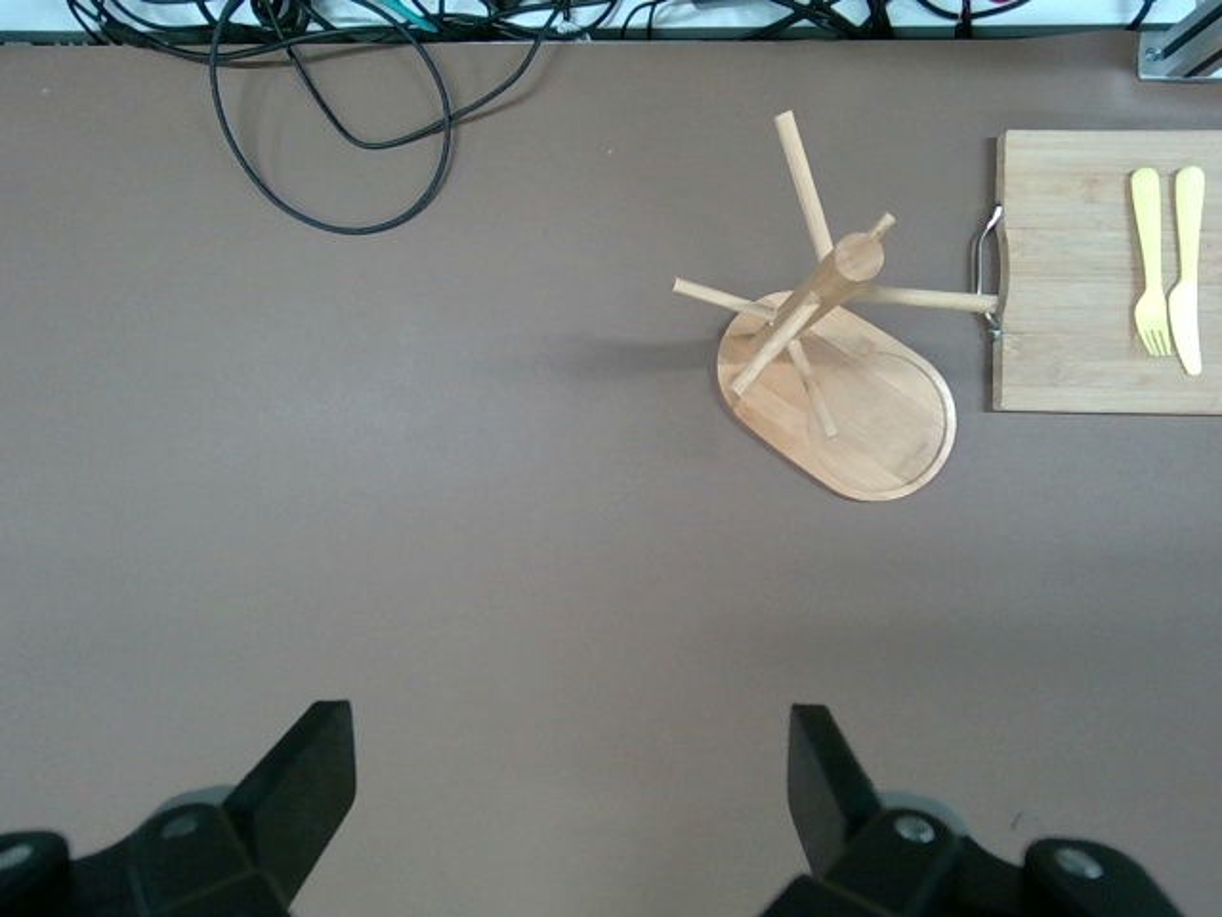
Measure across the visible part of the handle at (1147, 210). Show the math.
Actual size: about 10.0 cm
Endpoints: (1143, 169), (1155, 287)
Apparent size = sqrt((1155 - 1143)^2 + (287 - 169)^2) = 119 px
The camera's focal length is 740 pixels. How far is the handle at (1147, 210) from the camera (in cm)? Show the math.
Distance = focal length * actual size / apparent size = 740 * 10.0 / 119 = 62.2 cm
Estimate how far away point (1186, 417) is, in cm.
63.9
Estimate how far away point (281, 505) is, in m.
0.662
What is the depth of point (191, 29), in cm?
65.5
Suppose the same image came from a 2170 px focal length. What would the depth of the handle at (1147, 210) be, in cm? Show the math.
Distance = focal length * actual size / apparent size = 2170 * 10.0 / 119 = 182.4 cm
